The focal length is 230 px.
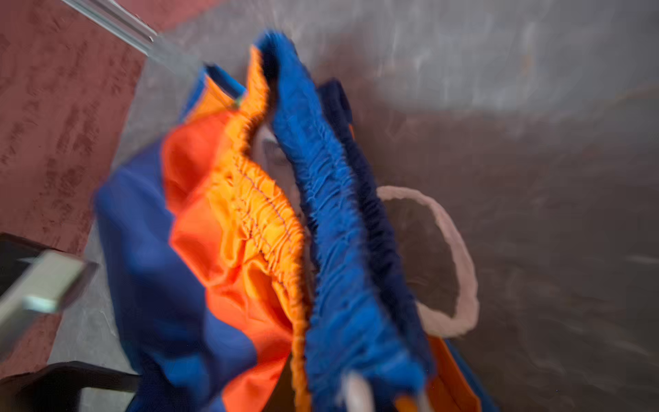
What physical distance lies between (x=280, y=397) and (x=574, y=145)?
0.136 meters

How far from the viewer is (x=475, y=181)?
0.359 ft

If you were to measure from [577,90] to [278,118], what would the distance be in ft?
0.448

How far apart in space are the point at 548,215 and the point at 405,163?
0.207 feet

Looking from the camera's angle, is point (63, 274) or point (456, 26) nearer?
point (456, 26)

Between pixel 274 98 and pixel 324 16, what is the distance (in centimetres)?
10.0

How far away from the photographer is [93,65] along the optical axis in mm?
419

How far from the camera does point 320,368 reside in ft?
0.208

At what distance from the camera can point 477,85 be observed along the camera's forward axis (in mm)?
117

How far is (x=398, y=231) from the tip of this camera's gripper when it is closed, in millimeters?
60

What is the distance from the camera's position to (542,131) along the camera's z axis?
3.94 inches

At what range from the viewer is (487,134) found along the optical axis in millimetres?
110

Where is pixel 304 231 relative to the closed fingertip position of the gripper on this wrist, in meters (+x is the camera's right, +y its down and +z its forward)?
(-0.008, -0.037, 0.010)

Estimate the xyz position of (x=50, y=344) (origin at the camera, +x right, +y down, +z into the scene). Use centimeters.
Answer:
(-44.2, 21.8, 37.2)

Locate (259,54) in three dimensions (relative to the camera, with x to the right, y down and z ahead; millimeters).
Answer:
(-40, -85, 143)

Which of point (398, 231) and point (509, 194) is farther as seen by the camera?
point (398, 231)

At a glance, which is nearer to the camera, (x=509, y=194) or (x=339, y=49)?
(x=509, y=194)

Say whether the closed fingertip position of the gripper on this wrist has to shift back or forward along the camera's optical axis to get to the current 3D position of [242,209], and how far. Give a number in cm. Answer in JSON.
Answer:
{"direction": "forward", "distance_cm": 4.1}

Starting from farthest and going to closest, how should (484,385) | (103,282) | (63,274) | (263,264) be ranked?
1. (103,282)
2. (63,274)
3. (263,264)
4. (484,385)

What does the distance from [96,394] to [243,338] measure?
9.95 inches

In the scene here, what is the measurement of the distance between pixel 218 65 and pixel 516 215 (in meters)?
0.302

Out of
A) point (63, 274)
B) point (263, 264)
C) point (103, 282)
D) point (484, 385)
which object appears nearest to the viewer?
point (484, 385)

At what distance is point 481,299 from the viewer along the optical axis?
99mm

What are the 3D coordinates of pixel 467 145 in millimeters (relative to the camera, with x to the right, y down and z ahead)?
(70, -26, 114)

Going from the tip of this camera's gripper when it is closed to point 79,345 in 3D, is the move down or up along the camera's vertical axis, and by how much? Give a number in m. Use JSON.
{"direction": "down", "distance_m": 0.133}

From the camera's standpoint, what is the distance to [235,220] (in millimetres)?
145

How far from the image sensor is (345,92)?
6.29 inches
